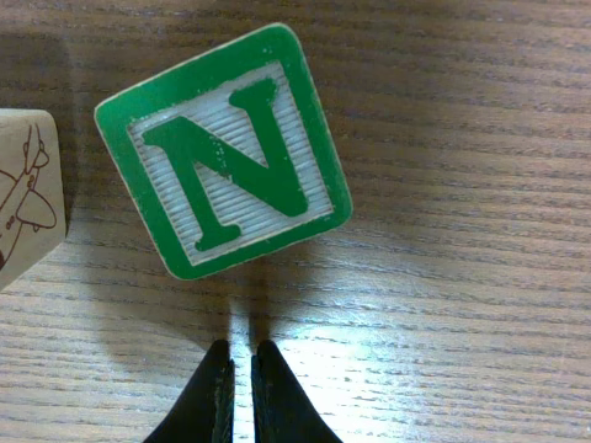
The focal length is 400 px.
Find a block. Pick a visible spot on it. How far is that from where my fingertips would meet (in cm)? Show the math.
Where the fingertips would meet: at (235, 364), depth ~ 9.5 cm
Block: at (216, 131), depth ~ 5.5 cm
Forward = object depth - fingertip depth = 5.5 - 9.5 = -4.0 cm
Right of the fingertips ~ -0.2 cm
Down from the fingertips ~ -4.6 cm
Total distance = sqrt(forward**2 + right**2 + down**2) = sqrt((-4.0)**2 + (-0.2)**2 + (-4.6)**2) = 6.1 cm
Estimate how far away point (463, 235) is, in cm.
9.1
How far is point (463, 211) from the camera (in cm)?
8.9
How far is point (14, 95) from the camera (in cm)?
8.5
